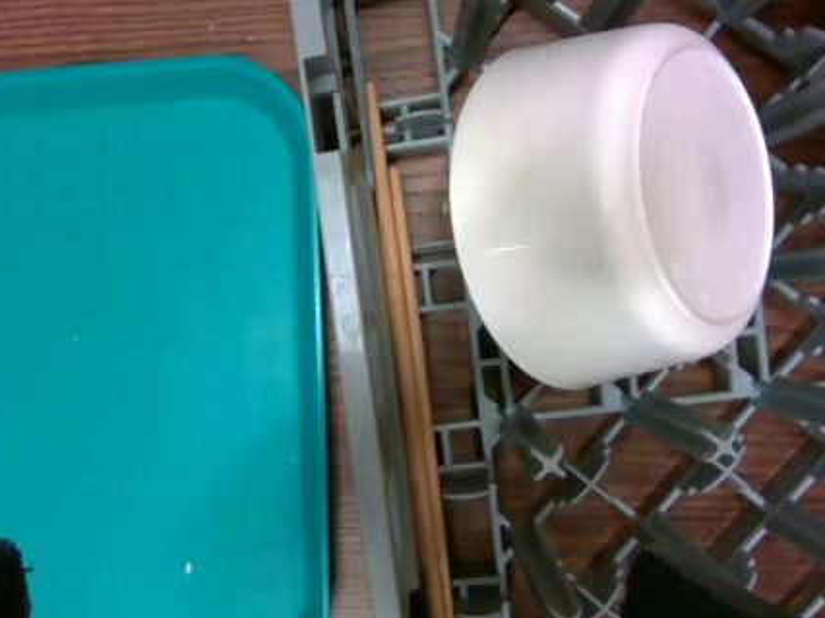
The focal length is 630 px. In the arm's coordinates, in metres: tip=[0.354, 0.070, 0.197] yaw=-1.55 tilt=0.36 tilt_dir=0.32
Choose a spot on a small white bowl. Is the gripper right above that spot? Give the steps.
Small white bowl: at (611, 183)
Spot straight below the gripper: (362, 430)
Error right in the picture ≈ 0.065 m
Error up in the picture ≈ 0.072 m
Picture right, in the arm's axes = (cos(yaw), sin(yaw)) = (cos(-1.55), sin(-1.55)) = (0.021, -1.000)
Picture up, in the arm's axes = (-sin(yaw), cos(yaw)) = (1.000, 0.021)
Move = error right × picture right + error up × picture up = 0.065 × (0.021, -1.000) + 0.072 × (1.000, 0.021) = (0.073, -0.063) m
Target = tip + move = (0.354, 0.070) + (0.073, -0.063) = (0.427, 0.007) m
Distance to move = √(0.073² + (-0.063)²) = 0.096 m
Lined up (within 0.02 m)? 0.096 ≥ 0.02, so no
